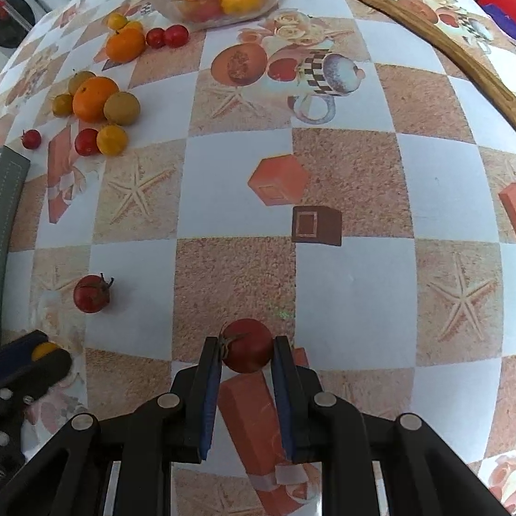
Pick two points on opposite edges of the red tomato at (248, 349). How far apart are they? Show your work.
Actual size ≈ 2.3 cm
Endpoints: (244, 318), (251, 373)
Apparent size = √((251 − 244)² + (373 − 318)²) = 55 px
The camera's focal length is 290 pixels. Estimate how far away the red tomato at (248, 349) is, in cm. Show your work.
Depth = focal length × actual size / apparent size = 290 × 2.3 / 55 = 12.1 cm
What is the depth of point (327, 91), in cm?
14.9
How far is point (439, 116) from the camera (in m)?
0.133
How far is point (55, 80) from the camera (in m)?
0.217
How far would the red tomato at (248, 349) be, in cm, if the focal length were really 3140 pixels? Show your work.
Depth = focal length × actual size / apparent size = 3140 × 2.3 / 55 = 131.3 cm
